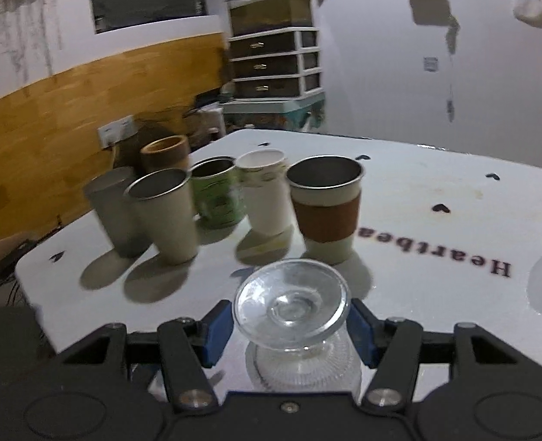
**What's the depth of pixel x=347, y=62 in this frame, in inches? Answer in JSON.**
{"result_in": 46.1}

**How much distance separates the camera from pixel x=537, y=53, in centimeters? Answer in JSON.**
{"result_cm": 69.2}

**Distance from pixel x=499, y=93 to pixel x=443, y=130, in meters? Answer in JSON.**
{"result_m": 0.277}

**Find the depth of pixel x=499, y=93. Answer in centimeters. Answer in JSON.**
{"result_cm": 86.3}

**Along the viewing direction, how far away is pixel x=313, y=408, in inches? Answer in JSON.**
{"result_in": 2.1}

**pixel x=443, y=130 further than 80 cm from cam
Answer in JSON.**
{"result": true}

